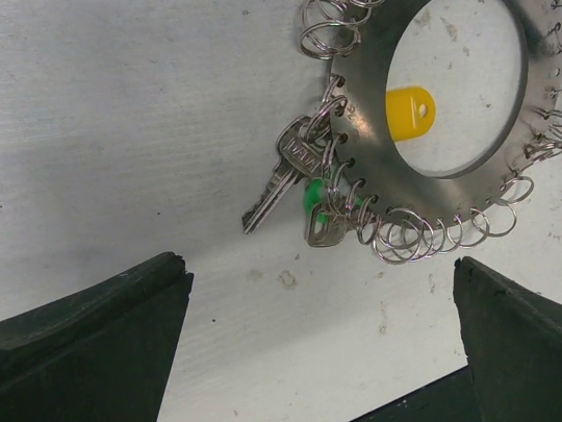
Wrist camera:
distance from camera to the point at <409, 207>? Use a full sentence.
The point at <409, 207> has a depth from the camera of 21.6 cm.

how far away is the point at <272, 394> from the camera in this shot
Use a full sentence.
Seen from the camera, the point at <272, 394> lies at a depth of 22.9 cm.

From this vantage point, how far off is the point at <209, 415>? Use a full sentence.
The distance between the lens and the point at <209, 415> is 21.8 cm.

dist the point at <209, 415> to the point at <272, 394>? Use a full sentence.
The real-world distance between the point at <209, 415> and the point at <272, 394> is approximately 3.2 cm.

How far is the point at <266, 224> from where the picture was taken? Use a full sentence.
Seen from the camera, the point at <266, 224> lies at a depth of 19.3 cm.

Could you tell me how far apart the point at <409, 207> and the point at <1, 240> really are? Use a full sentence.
Measured point to point, the point at <409, 207> and the point at <1, 240> are 16.5 cm apart.

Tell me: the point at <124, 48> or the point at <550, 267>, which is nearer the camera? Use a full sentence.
Looking at the point at <124, 48> and the point at <550, 267>, the camera sits closer to the point at <124, 48>.

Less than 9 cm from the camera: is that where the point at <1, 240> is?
No.

